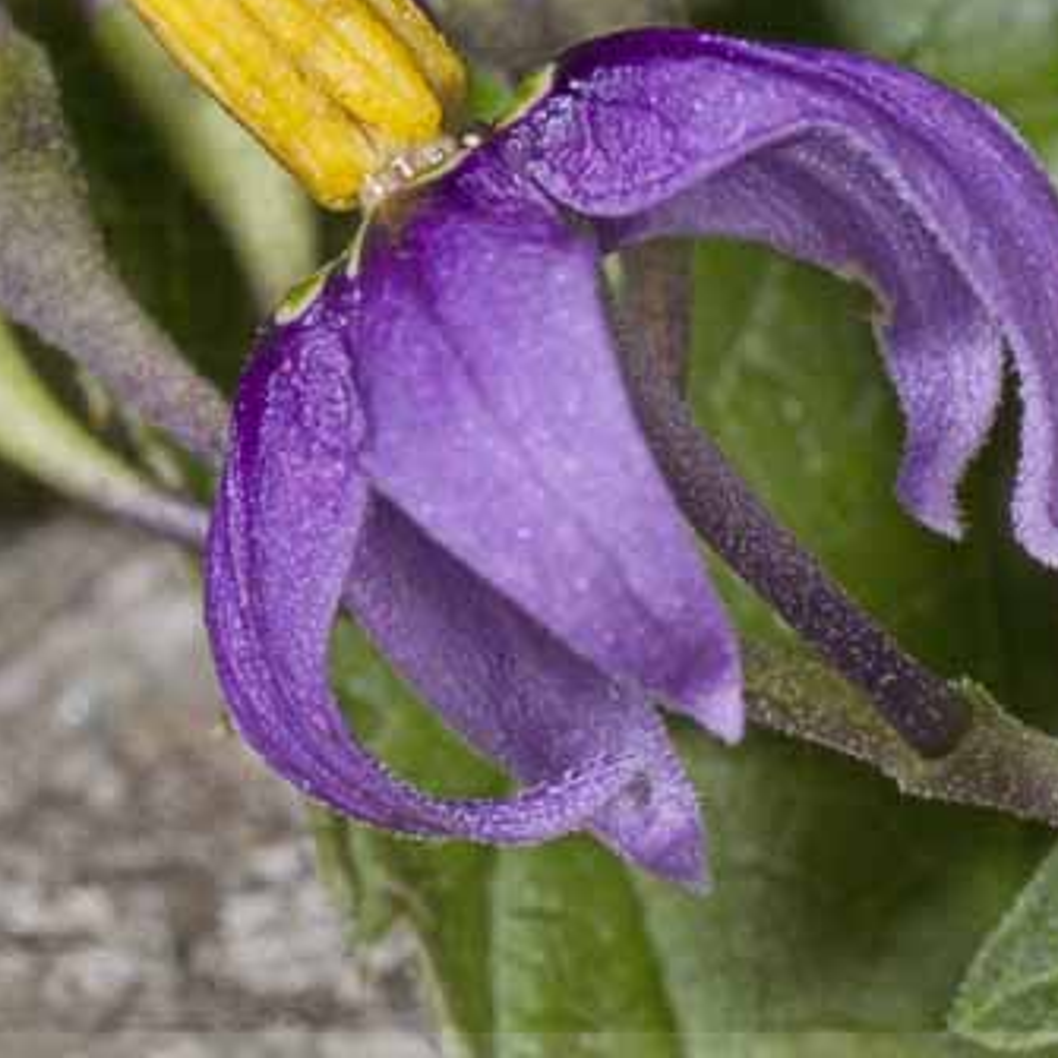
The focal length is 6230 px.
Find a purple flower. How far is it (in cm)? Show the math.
Pixel: (544, 443)
Endpoints: (235, 715), (993, 115)
Size in the image = sqrt((993 - 235)^2 + (715 - 115)^2) = 967 px
Real size ≈ 1.3 cm
Depth = focal length * real size / size in the image = 6230 * 1.3 / 967 = 8.4 cm
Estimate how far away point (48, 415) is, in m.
0.099
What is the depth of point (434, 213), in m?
0.083
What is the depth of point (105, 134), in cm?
10.2
